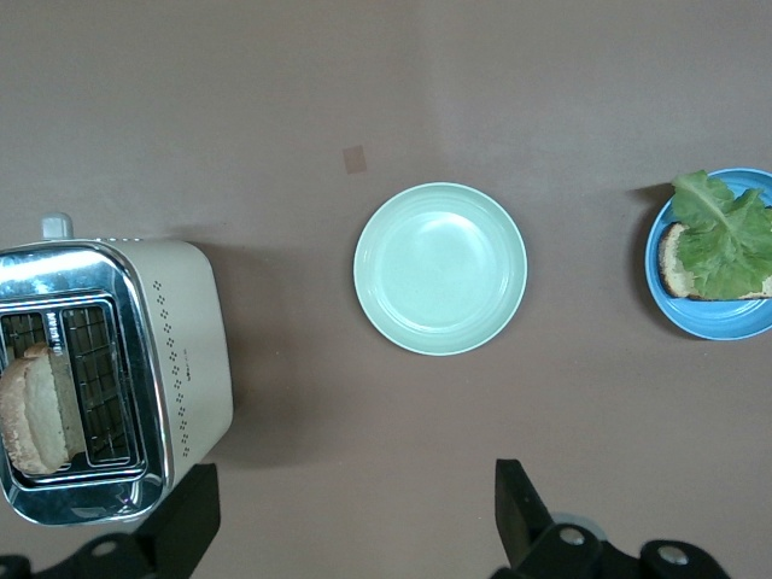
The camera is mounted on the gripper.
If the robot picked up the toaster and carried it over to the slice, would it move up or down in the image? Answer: Down.
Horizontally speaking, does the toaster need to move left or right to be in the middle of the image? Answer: Right.
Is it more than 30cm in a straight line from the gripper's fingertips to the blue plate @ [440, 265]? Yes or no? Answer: Yes.
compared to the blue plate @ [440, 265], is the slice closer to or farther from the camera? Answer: Closer.
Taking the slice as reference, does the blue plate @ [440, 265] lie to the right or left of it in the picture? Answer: Right.
